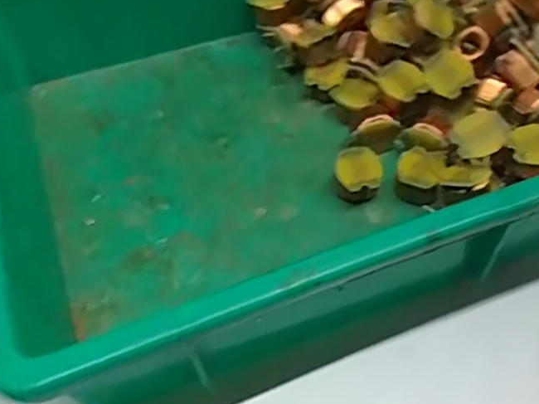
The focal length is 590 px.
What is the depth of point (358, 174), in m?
0.342
